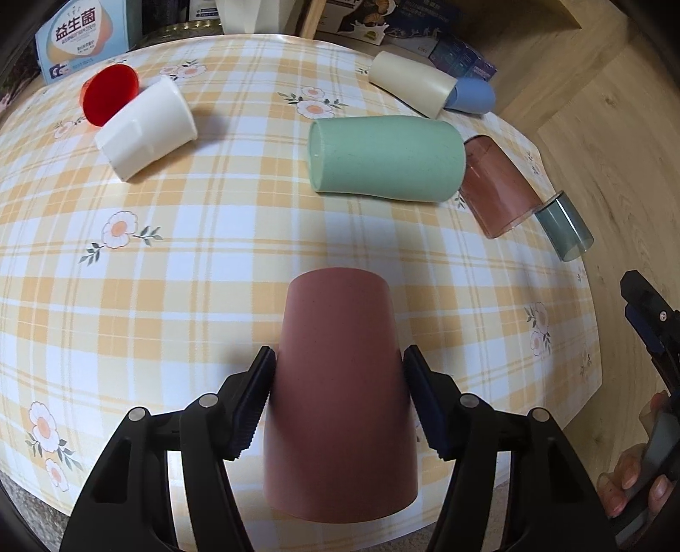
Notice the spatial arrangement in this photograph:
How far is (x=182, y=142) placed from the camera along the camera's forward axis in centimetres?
14.6

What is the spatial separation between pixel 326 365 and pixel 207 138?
0.657 feet

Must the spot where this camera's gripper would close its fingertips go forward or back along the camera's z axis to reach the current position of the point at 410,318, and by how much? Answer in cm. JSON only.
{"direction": "forward", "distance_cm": 4.5}

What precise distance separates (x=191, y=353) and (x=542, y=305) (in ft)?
1.123

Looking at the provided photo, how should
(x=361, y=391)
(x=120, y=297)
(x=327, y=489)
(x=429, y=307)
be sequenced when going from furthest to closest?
(x=429, y=307) > (x=120, y=297) > (x=361, y=391) > (x=327, y=489)

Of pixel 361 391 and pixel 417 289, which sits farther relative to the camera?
pixel 417 289

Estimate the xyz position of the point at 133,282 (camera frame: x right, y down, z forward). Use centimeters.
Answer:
(-12.6, 0.0, 12.5)

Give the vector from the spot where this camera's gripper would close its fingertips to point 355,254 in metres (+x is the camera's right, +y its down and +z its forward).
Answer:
(0.012, -0.053, 0.047)

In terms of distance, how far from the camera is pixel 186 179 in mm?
156

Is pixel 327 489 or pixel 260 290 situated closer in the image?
pixel 327 489

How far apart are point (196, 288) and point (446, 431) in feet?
0.471

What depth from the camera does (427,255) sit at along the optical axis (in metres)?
0.199

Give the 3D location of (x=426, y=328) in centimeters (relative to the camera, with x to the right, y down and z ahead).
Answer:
(6.3, 3.3, 17.7)

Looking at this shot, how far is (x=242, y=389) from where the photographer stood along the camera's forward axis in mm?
78

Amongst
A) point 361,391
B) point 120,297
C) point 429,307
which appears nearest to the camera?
point 361,391

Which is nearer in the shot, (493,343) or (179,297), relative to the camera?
(179,297)

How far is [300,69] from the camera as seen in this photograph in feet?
0.798

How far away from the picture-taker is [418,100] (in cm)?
25.3

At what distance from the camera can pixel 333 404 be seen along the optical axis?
7.7 cm

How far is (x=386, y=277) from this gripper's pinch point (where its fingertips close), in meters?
0.071

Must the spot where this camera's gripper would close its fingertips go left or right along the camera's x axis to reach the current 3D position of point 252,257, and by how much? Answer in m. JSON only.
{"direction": "left", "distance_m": 0.052}

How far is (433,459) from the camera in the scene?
14.6 cm

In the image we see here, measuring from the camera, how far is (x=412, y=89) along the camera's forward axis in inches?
9.61

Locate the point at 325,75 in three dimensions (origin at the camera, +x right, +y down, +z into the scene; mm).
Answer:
(-15, -259, 253)

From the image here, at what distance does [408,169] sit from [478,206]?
11.1 centimetres

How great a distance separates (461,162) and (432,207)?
0.066 meters
